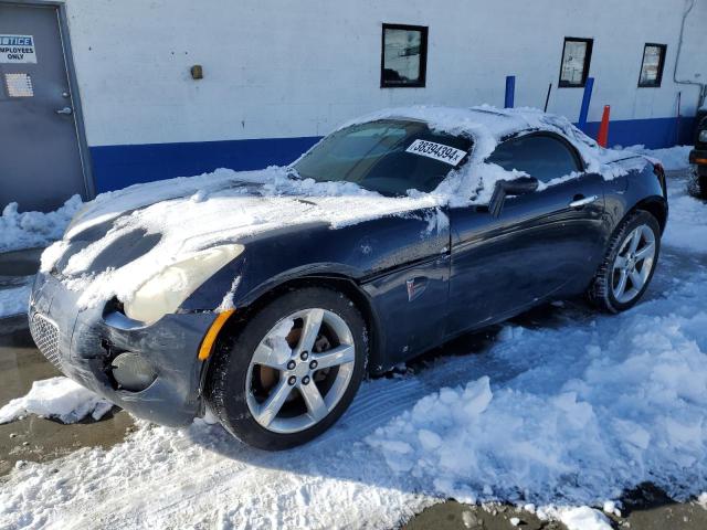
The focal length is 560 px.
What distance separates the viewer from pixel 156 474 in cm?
234

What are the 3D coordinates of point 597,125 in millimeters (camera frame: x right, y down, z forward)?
(5118, -2936, 11766)

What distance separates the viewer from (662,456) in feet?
8.17

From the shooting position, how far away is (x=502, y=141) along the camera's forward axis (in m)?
3.32

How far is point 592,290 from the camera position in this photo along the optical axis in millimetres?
3896

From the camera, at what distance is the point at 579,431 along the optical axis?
2.58 meters

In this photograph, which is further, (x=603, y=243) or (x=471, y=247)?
(x=603, y=243)

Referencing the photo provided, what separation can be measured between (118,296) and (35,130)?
16.1 ft

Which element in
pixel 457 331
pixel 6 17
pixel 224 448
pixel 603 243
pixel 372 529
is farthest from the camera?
pixel 6 17

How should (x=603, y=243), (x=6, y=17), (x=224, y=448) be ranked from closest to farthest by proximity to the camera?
(x=224, y=448)
(x=603, y=243)
(x=6, y=17)

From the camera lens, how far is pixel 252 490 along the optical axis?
226 cm

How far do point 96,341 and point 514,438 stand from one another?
183 cm

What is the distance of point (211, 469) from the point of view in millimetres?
2369

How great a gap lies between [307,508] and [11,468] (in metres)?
1.29

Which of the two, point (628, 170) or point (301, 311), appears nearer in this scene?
point (301, 311)

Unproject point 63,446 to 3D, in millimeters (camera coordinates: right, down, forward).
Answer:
(-1303, 816, 2516)

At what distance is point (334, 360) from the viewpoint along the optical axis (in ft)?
8.18

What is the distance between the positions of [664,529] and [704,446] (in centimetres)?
60

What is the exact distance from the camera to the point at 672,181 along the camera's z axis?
30.2 feet

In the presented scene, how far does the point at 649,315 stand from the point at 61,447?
146 inches

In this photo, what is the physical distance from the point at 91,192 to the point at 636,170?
18.7 ft

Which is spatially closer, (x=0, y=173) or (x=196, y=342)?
(x=196, y=342)

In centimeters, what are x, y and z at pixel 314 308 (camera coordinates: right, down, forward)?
(-17, 19, 238)
